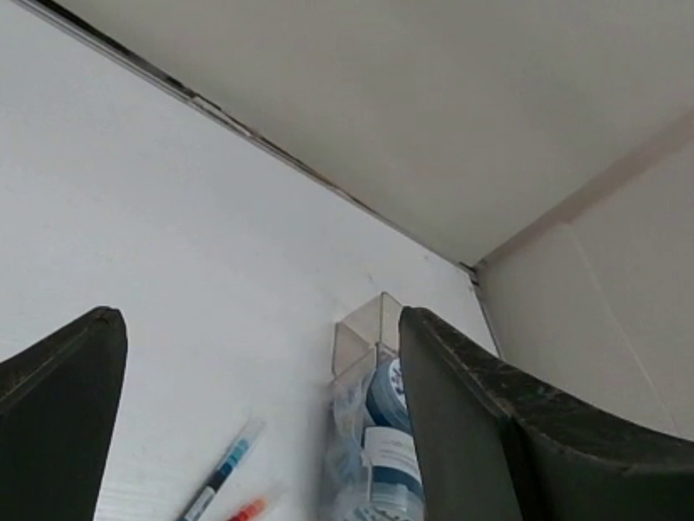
[request] Who's closer to the camera, the spot at pixel (462, 29) or the spot at pixel (644, 409)?
a) the spot at pixel (644, 409)
b) the spot at pixel (462, 29)
[reply] b)
[request] Who's closer to the camera, the spot at pixel (204, 424) or the spot at pixel (530, 291)?
a) the spot at pixel (204, 424)
b) the spot at pixel (530, 291)
[reply] a)
[request] If I drew a straight line from the spot at pixel (148, 320) to the spot at pixel (204, 424), how long would it be?
a) 13.0 cm
b) 8.4 cm
c) 5.4 cm
[reply] b)
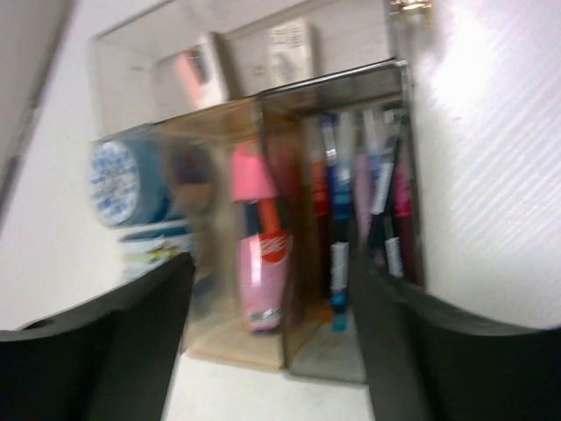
[request] Who's closer to the camera, the spot at pixel (432, 206) or the spot at pixel (129, 382)?
a) the spot at pixel (432, 206)
b) the spot at pixel (129, 382)
[reply] b)
[request] Who's closer to the camera, the spot at pixel (159, 373) or the spot at pixel (347, 310)?
a) the spot at pixel (347, 310)
b) the spot at pixel (159, 373)
[reply] b)
[request] If I drew a straight line from the spot at pixel (129, 382) to the spot at pixel (347, 310), how long would it be?
a) 16.2 cm
b) 7.6 cm
[reply] a)
